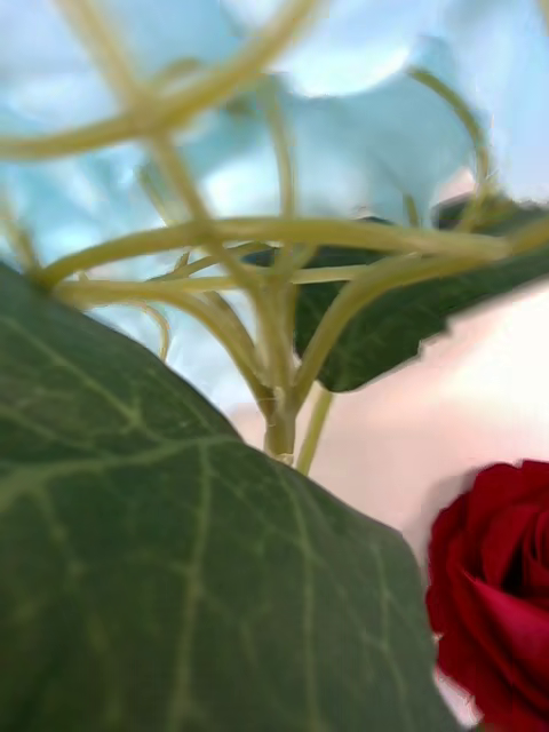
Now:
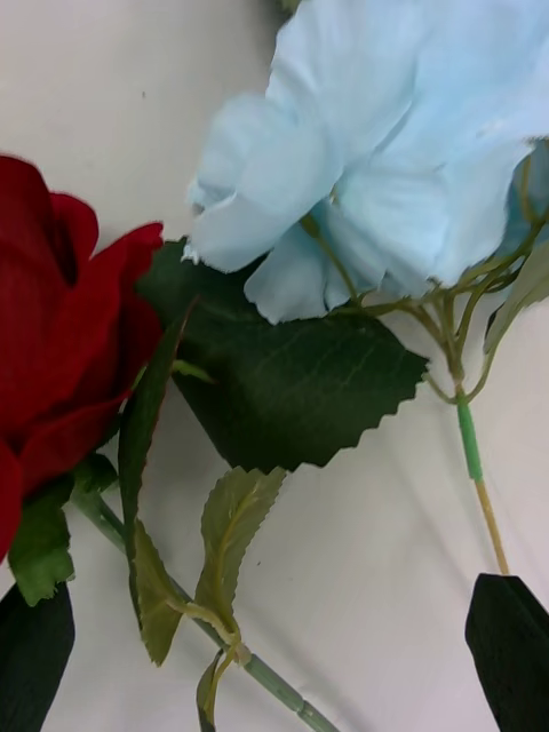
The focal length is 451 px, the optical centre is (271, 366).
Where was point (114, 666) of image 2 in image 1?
out of view
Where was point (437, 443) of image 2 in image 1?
out of view
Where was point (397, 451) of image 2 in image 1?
out of view
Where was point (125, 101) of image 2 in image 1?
out of view
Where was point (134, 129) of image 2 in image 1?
out of view
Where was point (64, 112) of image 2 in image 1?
out of view
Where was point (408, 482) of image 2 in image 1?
out of view
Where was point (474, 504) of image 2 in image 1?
out of view
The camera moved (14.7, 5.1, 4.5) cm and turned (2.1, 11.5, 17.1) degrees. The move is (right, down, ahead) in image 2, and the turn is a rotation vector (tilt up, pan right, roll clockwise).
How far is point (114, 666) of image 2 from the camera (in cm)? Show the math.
Same point in image 1: out of view, so can't triangulate
Depth ≈ 14.5 cm
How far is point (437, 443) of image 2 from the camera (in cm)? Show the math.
Same point in image 1: out of view, so can't triangulate
Depth ≈ 18.8 cm
